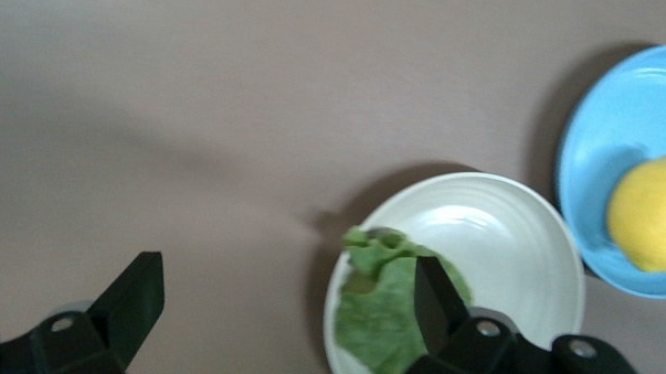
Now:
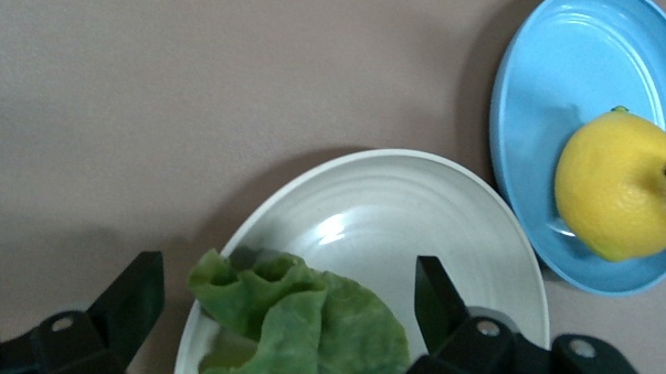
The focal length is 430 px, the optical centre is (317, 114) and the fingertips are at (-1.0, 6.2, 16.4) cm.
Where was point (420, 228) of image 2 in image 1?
[494, 225]
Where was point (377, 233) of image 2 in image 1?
[462, 224]
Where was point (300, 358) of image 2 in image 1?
[401, 295]
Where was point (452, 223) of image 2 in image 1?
[518, 226]
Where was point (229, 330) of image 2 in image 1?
[360, 272]
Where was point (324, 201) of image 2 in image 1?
[425, 199]
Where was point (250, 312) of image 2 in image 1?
[374, 264]
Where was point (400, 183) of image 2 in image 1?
[481, 193]
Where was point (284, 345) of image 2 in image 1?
[393, 286]
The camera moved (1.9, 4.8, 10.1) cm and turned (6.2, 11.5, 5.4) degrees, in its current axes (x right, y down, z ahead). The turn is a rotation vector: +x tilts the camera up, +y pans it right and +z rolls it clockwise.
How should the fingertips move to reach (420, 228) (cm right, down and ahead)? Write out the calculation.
Match in image 1: (494, 225)
Lens distortion: small
With the camera's turn undone = (494, 225) rotated by (-6.2, -11.5, -5.4) degrees = (415, 255)
Parallax in y = 255 − 228 = 27 px
Pixels from centre = 255 − 114 = 141 px
Depth = (focal length × move down − pixels from centre × move ahead) ÷ parallax = (430 × 4.8 − 141 × 10.1) ÷ 27 = (2064 − 1424.1) ÷ 27 = 639.9 ÷ 27 = 23.7 cm
Right of the camera = (x − centre x) × depth ÷ focal length = (420 − 317) × 23.7 ÷ 430 = 5.7 cm
Down from the camera = (y − centre y) × depth ÷ focal length = (228 − 114) × 23.7 ÷ 430 = 6.3 cm
From the fingertips = (right, down, depth) − fingertips = (5.7, 6.3, 23.7) − (-1.0, 6.2, 16.4) = (6.7, 0.1, 7.3) cm
Would closing now pinch that exact spot? no
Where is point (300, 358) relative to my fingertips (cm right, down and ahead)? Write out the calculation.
Match in image 1: (401, 295)
Lens distortion: small
With the camera's turn undone = (401, 295) rotated by (-6.2, -11.5, -5.4) degrees = (335, 343)
Parallax in x = 335 − 300 = 35 px
Pixels from centre = 335 − 317 = 18 px
Depth = (focal length × move right − pixels from centre × move ahead) ÷ parallax = (430 × 1.9 − 18 × 10.1) ÷ 35 = (817 − 181.8) ÷ 35 = 635.2 ÷ 35 = 18.1 cm
Right of the camera = (x − centre x) × depth ÷ focal length = (300 − 317) × 18.1 ÷ 430 = -0.7 cm
Down from the camera = (y − centre y) × depth ÷ focal length = (358 − 114) × 18.1 ÷ 430 = 10.3 cm
From the fingertips = (right, down, depth) − fingertips = (-0.7, 10.3, 18.1) − (-1.0, 6.2, 16.4) = (0.3, 4.1, 1.7) cm
Would closing now pinch that exact spot? no
